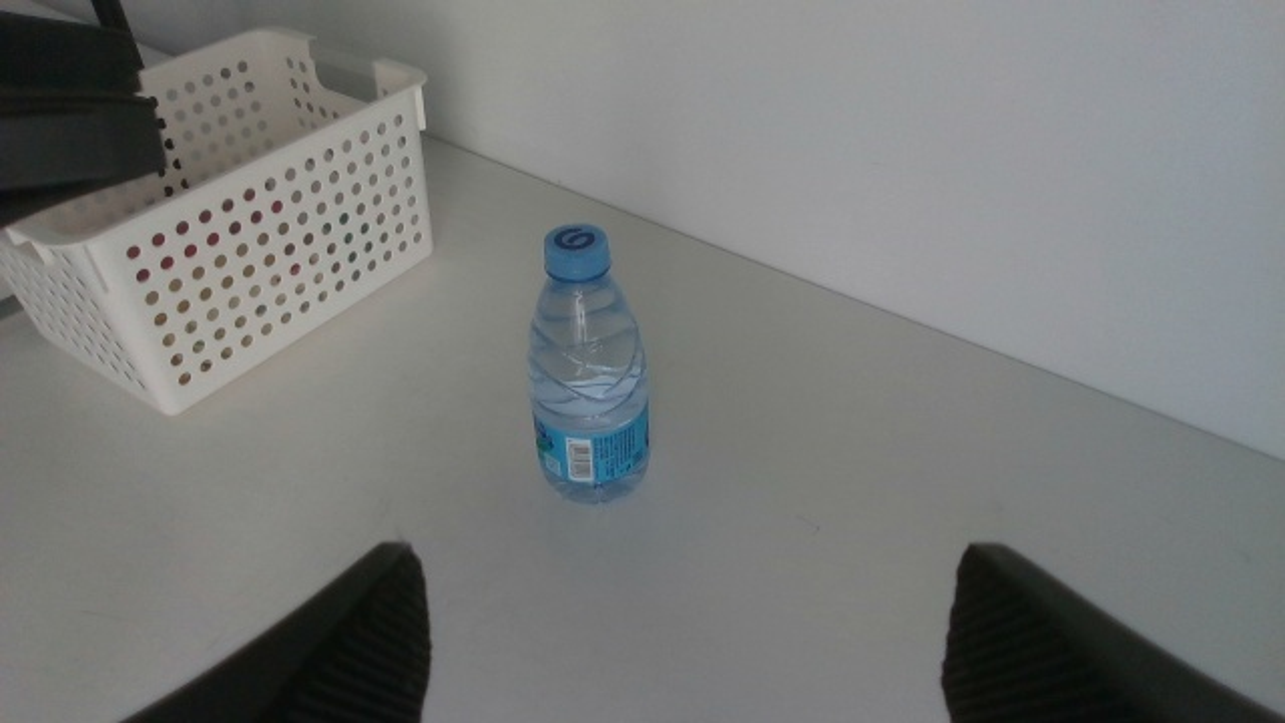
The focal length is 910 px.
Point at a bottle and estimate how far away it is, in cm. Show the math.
Pixel: (589, 370)
Opposite edges: (529, 362), (647, 362)
Apparent size = 647 − 529 = 118 px
True size ≈ 6.3 cm
Distance = focal length × true size / apparent size = 910 × 6.3 / 118 = 48.6 cm
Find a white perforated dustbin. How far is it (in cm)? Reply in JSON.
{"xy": [221, 211], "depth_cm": 54.2}
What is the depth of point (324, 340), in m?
0.65
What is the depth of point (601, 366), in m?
0.46
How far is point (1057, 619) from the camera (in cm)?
9.3
